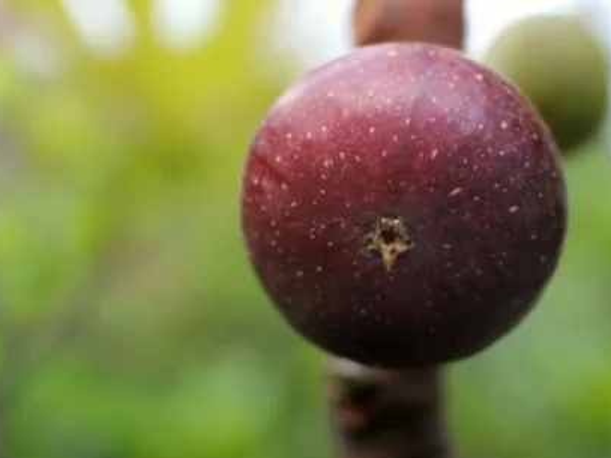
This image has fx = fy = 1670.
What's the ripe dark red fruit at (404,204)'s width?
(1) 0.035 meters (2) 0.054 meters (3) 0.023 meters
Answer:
(1) 0.035 meters
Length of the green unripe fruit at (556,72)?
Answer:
0.022 meters
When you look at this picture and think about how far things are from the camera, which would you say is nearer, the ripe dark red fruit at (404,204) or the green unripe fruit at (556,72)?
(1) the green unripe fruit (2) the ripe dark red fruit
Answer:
(2) the ripe dark red fruit
